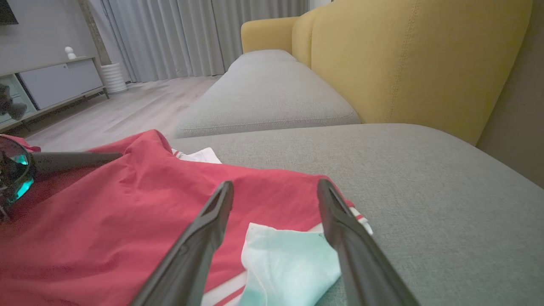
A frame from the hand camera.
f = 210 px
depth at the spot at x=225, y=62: 340 cm
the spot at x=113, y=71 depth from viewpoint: 271 cm
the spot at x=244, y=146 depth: 35 cm
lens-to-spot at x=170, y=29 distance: 312 cm
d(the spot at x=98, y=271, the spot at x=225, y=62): 377 cm
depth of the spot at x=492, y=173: 27 cm
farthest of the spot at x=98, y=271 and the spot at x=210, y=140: The spot at x=210, y=140
